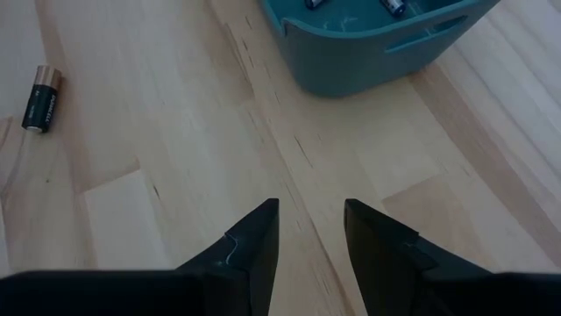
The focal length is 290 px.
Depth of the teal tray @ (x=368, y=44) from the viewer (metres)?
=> 0.138 metres, roughly.
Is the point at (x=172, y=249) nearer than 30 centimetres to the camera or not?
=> yes
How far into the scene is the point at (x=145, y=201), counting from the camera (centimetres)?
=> Roughly 18.7 centimetres from the viewpoint.
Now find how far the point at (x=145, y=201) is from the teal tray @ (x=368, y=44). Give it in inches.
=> ~6.4 inches
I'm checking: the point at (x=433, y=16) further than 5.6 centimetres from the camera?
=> yes
